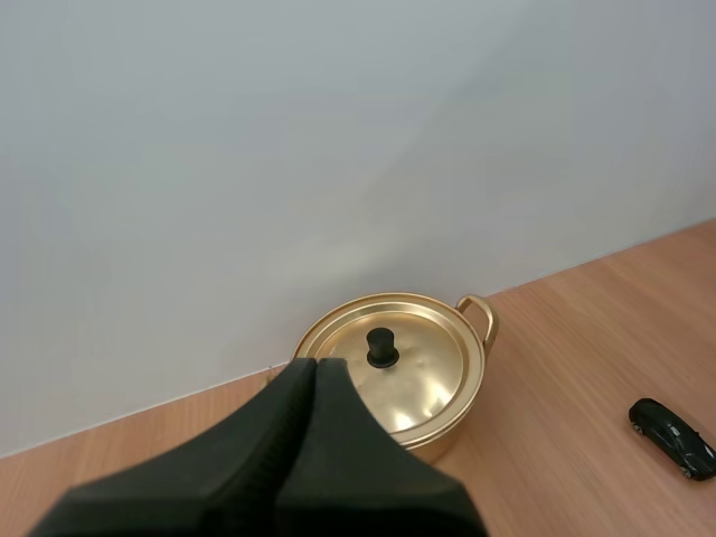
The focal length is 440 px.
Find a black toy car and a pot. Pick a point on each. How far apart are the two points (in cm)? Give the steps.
Black toy car: pixel (652, 420), depth ≈ 35.1 cm
Pot: pixel (414, 352), depth ≈ 38.0 cm
Offset across the image ≈ 19.8 cm
Depth offset = 38.0 − 35.1 = 2.9 cm
Straight-line distance = √(offset across the image² + depth offset²) = √(19.8² + 2.9²) = 20.0 cm
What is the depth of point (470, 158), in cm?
42.2
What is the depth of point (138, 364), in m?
0.44
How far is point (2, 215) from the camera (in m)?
0.33
